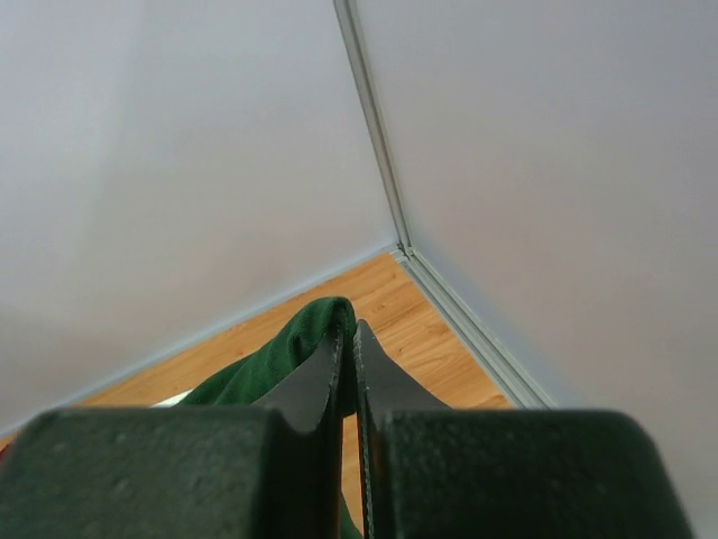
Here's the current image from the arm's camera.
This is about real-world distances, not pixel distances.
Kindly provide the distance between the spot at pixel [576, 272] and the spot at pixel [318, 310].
That's roughly 0.444 metres.

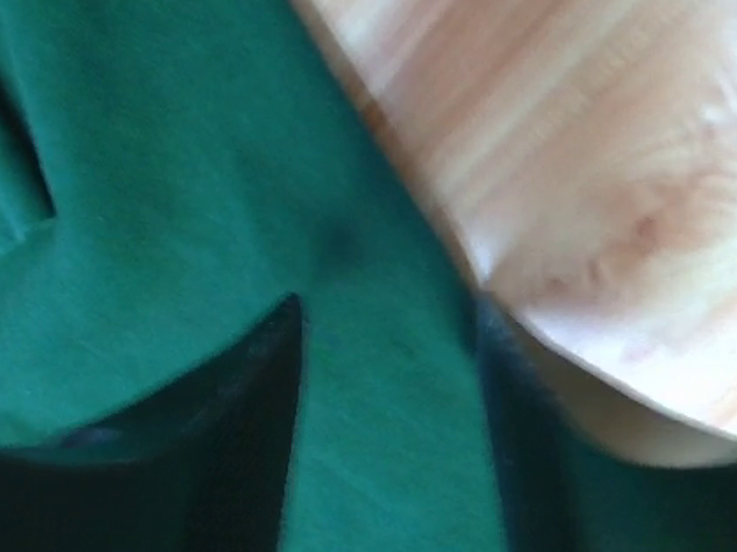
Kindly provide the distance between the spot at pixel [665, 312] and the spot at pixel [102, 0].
That's roughly 0.131 metres.

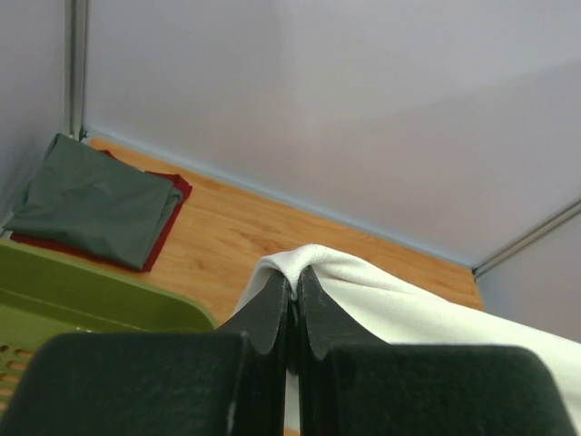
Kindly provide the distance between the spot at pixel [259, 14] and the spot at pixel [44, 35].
That's roughly 0.342 metres.

